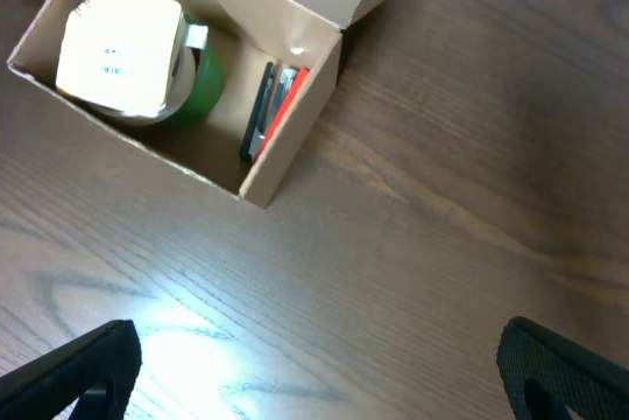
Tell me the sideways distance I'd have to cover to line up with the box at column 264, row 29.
left: 4 cm

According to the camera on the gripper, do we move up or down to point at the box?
up

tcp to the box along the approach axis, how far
roughly 27 cm

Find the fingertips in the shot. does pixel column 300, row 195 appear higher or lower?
higher

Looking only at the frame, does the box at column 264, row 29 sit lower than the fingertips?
no

